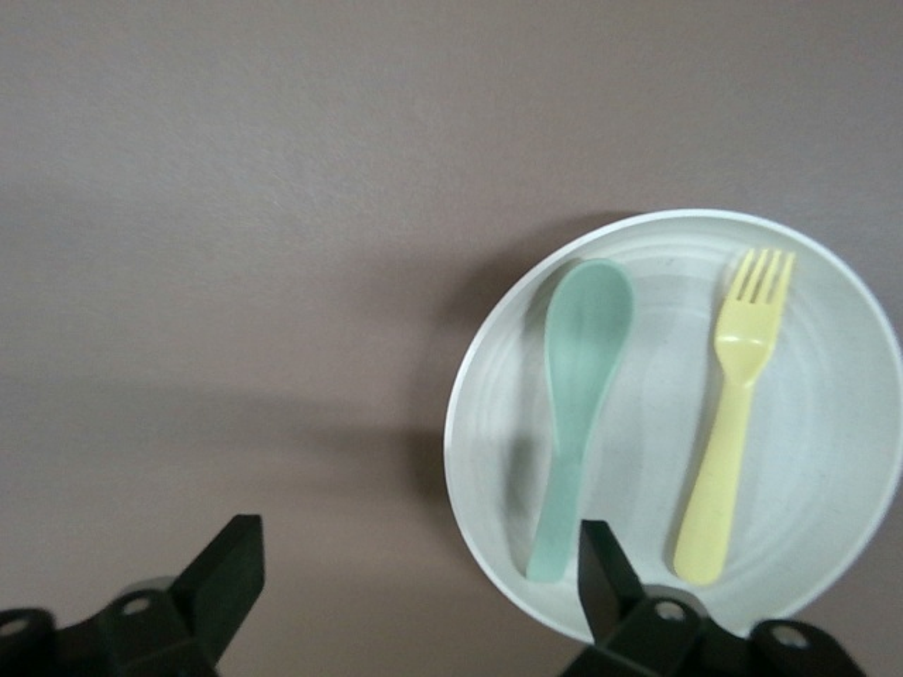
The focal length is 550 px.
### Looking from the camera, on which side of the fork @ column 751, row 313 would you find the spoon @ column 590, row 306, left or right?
left

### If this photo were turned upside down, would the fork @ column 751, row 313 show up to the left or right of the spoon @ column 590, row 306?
left

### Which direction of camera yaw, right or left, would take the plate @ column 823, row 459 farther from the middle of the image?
left

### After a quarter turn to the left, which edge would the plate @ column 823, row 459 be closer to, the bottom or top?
top

